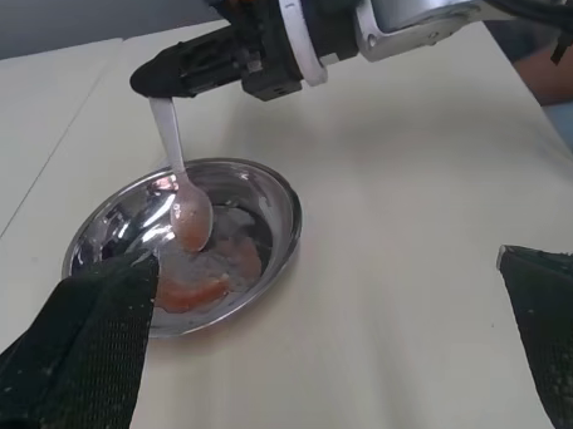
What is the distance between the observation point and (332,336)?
0.240 metres

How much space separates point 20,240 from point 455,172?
30.0 cm

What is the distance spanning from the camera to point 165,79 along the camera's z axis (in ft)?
0.952

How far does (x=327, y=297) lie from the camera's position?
10.14 inches

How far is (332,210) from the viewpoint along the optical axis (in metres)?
0.304

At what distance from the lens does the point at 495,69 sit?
389 millimetres

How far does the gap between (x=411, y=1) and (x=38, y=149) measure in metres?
0.352

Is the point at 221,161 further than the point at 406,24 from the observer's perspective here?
Yes

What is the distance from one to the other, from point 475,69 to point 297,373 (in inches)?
11.43

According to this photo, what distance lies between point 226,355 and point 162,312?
50 mm

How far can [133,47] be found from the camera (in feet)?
1.922

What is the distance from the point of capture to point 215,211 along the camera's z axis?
0.320 meters

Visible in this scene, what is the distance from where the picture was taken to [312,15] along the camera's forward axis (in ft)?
0.845

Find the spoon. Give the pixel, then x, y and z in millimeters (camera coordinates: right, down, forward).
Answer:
(179, 173), at (-69, -26, 322)

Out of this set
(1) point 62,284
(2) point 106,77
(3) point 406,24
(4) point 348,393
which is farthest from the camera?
(2) point 106,77

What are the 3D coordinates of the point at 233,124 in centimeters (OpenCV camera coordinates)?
(-4.3, -7.3, 40.3)

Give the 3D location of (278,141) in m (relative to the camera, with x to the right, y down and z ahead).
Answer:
(-0.006, -0.055, 0.372)

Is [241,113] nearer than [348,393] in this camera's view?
No
